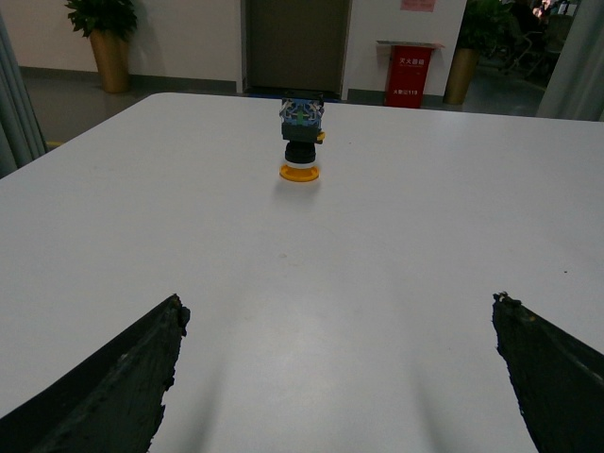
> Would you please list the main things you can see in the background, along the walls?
There are potted plants, a dark door and a red box.
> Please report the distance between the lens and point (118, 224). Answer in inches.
11.5 inches
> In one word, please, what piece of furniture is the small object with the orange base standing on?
Table
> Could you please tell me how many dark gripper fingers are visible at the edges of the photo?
Two
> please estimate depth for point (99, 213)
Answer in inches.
12.1 inches
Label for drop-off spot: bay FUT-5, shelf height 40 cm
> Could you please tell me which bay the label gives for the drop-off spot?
Bay FUT-5
